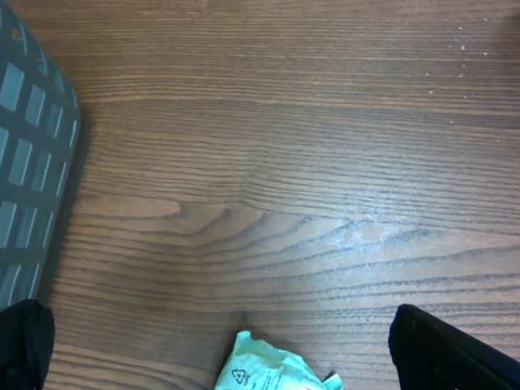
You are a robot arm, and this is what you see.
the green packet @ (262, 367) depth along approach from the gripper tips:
8.8 cm
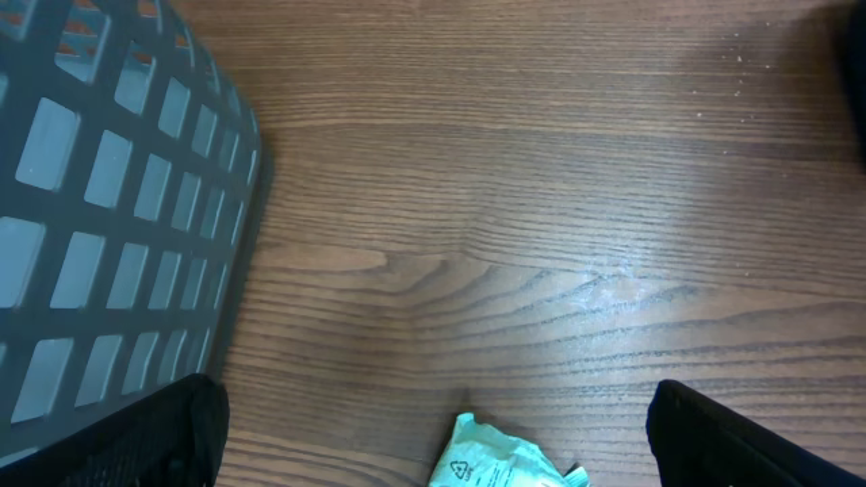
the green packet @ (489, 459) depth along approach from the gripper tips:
8.8 cm
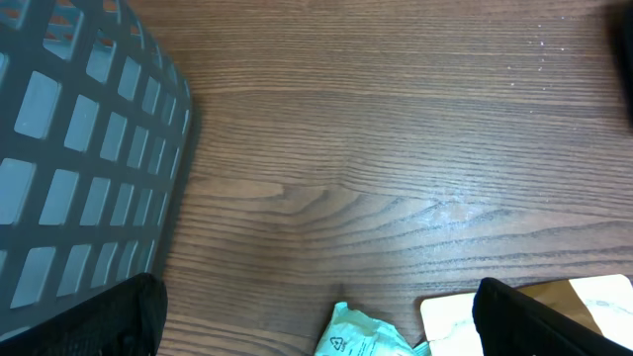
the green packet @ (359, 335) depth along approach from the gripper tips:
8.8 cm
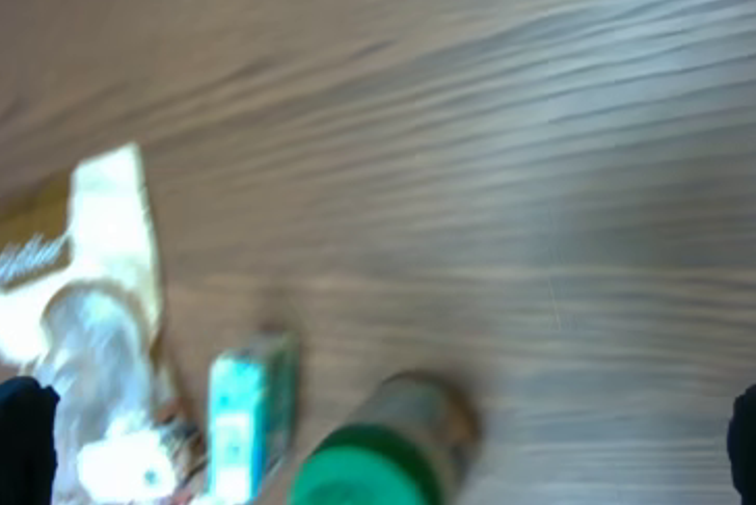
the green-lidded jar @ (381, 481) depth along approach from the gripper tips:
12.1 cm
